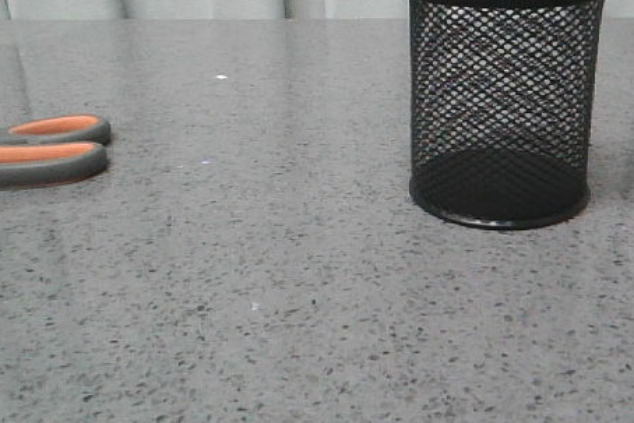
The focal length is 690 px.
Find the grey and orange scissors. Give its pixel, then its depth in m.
(63, 148), 0.345 m
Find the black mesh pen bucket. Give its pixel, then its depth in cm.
(503, 92), 25.9 cm
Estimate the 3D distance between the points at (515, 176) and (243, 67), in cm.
47.9
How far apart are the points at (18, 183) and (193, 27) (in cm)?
43.1
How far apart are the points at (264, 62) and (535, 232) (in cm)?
47.4
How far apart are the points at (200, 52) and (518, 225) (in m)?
0.544
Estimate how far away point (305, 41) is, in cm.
72.8
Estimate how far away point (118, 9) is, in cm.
67.6
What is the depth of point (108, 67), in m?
0.694
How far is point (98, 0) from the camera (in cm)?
66.5
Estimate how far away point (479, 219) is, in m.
0.283
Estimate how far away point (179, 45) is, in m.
0.721
